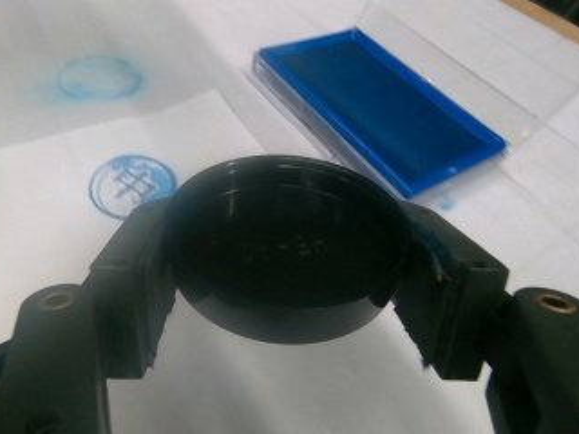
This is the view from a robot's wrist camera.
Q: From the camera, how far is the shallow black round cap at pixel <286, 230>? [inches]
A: Looks like 4.1 in.
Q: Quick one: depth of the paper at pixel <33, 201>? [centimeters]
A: I'd estimate 17.6 cm.
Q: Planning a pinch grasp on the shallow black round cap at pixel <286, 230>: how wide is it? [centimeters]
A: Maybe 5.2 cm.
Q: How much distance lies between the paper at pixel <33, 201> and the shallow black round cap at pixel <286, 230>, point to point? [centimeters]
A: Close to 12.8 cm.
